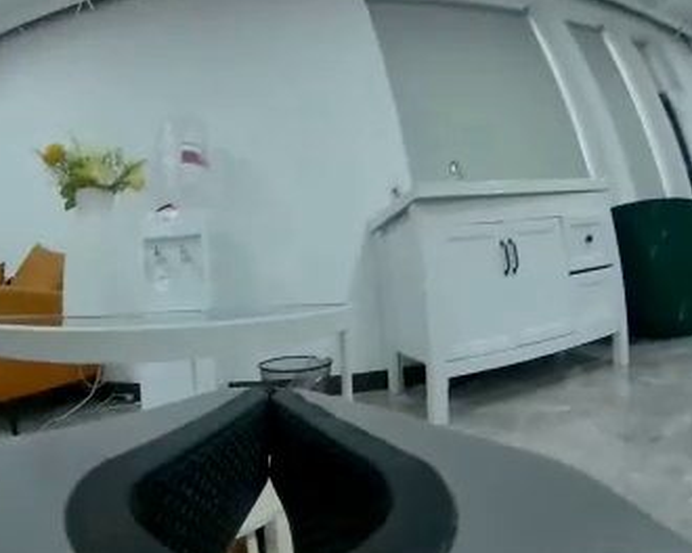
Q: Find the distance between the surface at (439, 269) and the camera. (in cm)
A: 109.0
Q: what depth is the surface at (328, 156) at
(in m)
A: 1.562
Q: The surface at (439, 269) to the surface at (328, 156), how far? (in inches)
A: 33.6
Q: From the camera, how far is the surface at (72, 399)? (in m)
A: 1.178
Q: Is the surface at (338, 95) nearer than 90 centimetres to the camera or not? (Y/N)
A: N.
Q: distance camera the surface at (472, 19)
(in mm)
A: 2032
